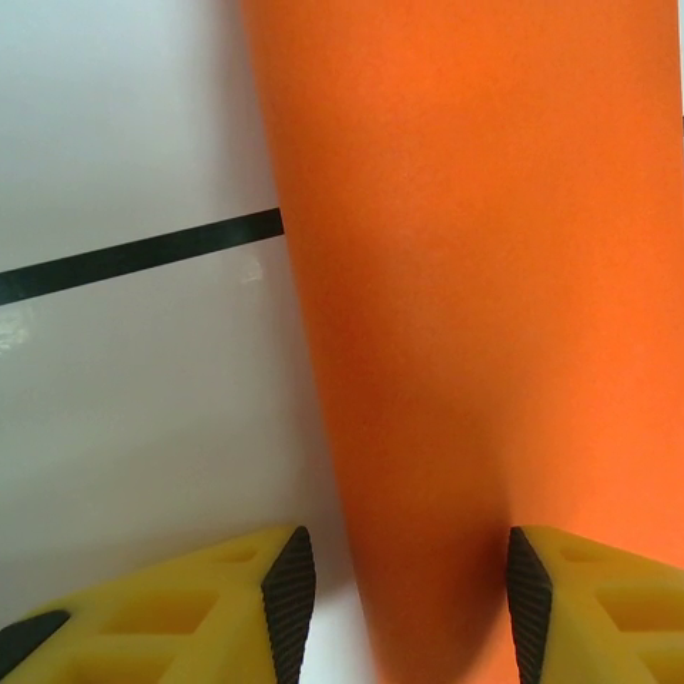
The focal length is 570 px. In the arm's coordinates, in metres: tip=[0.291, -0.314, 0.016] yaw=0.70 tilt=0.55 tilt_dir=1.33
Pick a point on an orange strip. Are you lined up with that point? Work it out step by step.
Orange strip: at (489, 285)
Where the gripper would land: (409, 550)
Gap right in the picture ~ 0.013 m
Gap up in the picture ~ 0.044 m
Picture right, in the arm's axes = (cos(yaw), sin(yaw)) = (cos(0.70), sin(0.70)) = (0.765, 0.644)
Picture up, in the arm's axes = (-sin(yaw), cos(yaw)) = (-0.644, 0.765)
Move = gap right * picture right + gap up * picture up = 0.013 * (0.765, 0.644) + 0.044 * (-0.644, 0.765) = (-0.018, 0.042) m
New position = tip + move = (0.291, -0.314) + (-0.018, 0.042) = (0.273, -0.272) m
Length of the move = sqrt((-0.018)**2 + 0.042**2) = 0.046 m
Lined up (within 0.02 m)? 0.046 >= 0.02, so no
